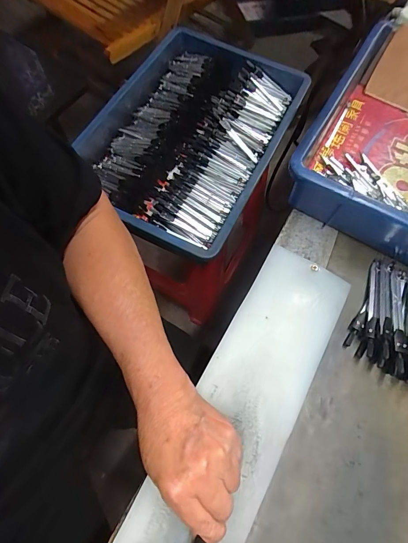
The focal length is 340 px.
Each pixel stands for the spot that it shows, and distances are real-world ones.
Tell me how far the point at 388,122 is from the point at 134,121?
15.66 inches

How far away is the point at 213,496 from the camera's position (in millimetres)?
245

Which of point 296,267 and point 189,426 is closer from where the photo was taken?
point 189,426

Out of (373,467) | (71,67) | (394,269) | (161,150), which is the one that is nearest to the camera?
(373,467)

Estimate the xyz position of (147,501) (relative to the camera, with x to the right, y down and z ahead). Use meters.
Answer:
(-0.046, 0.187, 0.278)

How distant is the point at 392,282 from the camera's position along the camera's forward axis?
0.360 meters

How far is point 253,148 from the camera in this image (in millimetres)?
591

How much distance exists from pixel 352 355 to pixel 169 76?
569 mm

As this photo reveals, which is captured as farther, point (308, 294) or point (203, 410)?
point (308, 294)

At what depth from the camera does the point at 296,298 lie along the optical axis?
355 millimetres

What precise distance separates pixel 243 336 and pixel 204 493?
141 millimetres

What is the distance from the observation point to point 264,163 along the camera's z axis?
59.5 centimetres

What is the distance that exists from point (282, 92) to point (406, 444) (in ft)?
1.901

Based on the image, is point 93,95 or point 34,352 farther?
point 93,95

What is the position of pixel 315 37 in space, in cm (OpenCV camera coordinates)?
(38.7, -81.8, 119.7)

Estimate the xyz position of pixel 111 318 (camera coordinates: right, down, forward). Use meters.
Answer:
(-0.081, 0.042, 0.303)

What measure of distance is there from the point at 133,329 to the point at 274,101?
52.4 centimetres

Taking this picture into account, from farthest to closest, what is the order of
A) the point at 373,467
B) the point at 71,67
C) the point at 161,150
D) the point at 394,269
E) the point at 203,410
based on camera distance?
the point at 71,67
the point at 161,150
the point at 394,269
the point at 373,467
the point at 203,410

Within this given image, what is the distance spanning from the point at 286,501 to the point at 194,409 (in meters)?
0.118

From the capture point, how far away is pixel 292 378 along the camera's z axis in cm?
32.9

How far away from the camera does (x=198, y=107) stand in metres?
0.604

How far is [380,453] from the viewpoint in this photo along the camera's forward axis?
0.311 m

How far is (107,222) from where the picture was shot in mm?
326
